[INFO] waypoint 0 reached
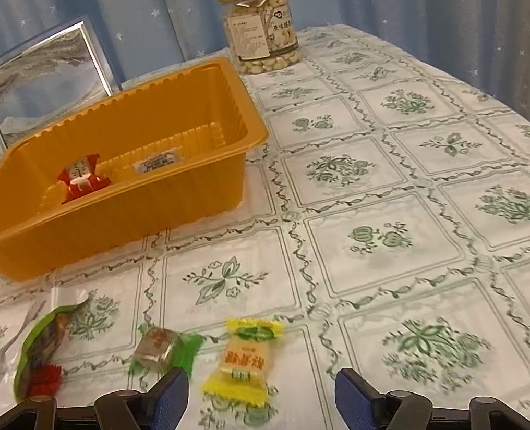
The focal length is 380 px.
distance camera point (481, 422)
66 millimeters.
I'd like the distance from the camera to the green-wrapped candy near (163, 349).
184 millimeters.
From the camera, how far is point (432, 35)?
814 millimeters.
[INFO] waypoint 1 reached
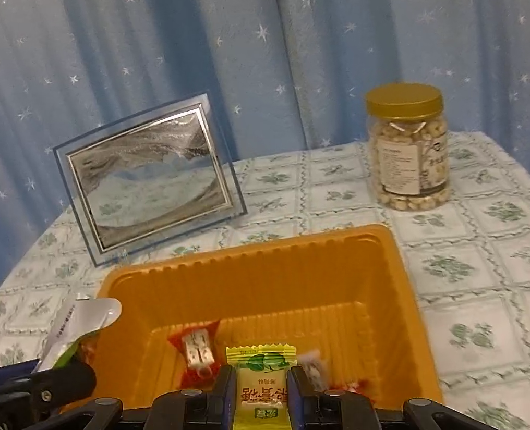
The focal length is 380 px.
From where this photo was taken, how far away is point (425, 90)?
422 millimeters.
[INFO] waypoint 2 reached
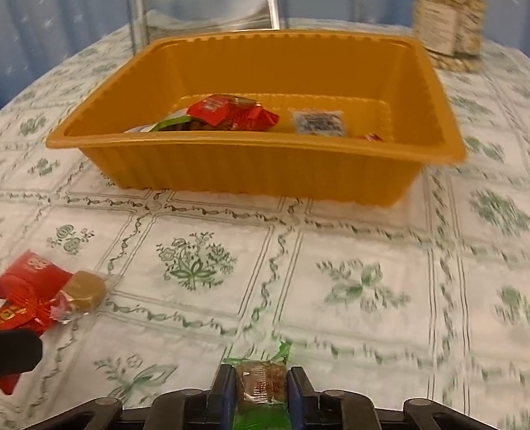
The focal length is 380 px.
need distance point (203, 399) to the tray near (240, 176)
178 millimeters.
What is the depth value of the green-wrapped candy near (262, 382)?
122 millimeters.
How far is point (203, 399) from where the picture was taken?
90 millimeters.
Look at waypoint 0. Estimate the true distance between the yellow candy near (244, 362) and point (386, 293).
85 millimeters.
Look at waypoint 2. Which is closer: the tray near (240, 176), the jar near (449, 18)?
The tray.
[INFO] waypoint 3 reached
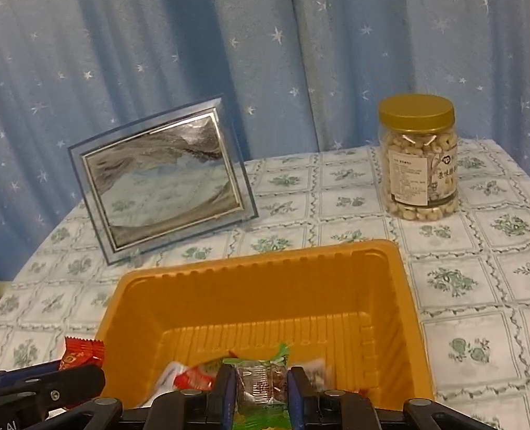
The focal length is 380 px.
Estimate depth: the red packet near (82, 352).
191 millimeters.
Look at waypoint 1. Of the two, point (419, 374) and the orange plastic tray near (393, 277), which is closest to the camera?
Point (419, 374).
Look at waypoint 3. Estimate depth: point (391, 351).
273 millimeters.
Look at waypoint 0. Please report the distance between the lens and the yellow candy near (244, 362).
176 millimeters.
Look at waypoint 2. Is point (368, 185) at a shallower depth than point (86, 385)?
No.
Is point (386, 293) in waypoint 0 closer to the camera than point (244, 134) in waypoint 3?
Yes.
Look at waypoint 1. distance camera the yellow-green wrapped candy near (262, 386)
126 millimeters.
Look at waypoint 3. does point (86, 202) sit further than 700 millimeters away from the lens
No.
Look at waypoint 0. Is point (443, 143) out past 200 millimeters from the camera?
Yes.
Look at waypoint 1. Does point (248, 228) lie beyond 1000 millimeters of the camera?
No.
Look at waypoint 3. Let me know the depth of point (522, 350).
272 millimeters.
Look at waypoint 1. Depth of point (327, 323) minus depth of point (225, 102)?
-333 millimeters.
